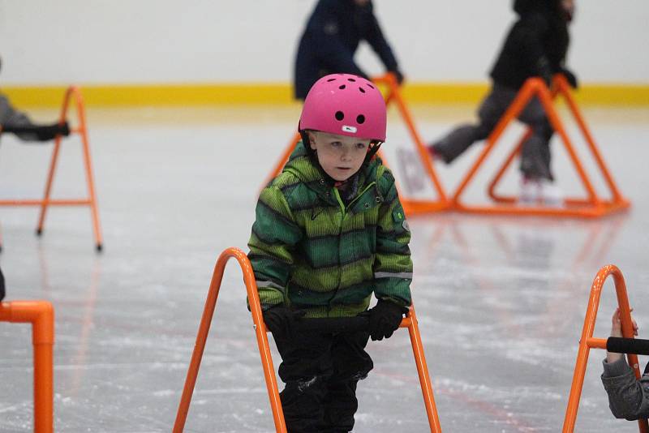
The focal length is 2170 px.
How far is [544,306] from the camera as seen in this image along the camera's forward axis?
9.61 meters

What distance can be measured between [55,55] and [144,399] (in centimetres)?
2463

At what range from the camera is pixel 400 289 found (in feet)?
17.3

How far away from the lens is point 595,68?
1286 inches

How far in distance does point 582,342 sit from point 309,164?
2.61 ft

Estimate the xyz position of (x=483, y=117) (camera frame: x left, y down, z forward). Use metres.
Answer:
(-1.12, -0.69, 15.26)

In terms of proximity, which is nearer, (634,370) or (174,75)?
(634,370)

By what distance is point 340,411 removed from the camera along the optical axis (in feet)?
18.6

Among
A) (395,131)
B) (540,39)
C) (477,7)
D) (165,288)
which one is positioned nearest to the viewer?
(165,288)

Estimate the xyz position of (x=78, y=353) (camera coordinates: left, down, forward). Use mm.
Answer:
(902, 501, 7957)

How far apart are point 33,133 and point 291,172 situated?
5966mm

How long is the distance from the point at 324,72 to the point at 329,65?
77mm

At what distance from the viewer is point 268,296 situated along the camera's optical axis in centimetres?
508

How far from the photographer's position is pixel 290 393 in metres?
5.46

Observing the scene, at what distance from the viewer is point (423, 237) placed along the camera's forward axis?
42.4ft

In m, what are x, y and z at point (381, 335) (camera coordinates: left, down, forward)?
(-0.14, 0.28, 5.17)

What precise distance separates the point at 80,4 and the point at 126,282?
21.1 meters

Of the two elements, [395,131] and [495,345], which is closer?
[495,345]

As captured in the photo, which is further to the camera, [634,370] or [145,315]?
[145,315]

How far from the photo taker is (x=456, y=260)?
11.6 m

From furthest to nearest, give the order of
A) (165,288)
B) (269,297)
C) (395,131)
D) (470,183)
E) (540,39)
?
(395,131) > (470,183) > (540,39) > (165,288) > (269,297)

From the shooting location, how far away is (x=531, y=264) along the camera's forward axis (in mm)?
11453

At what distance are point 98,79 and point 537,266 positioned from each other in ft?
68.4
